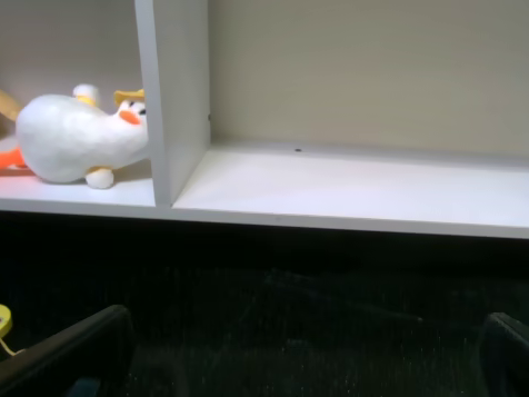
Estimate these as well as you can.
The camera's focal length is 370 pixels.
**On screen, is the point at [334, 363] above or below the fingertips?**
below

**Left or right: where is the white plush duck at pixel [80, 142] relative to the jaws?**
left

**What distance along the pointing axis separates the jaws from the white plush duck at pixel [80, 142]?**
approx. 22.5 centimetres

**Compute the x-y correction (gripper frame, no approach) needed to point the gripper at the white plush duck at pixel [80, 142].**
left: 20.1 centimetres, down: 2.9 centimetres

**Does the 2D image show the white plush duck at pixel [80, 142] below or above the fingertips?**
above

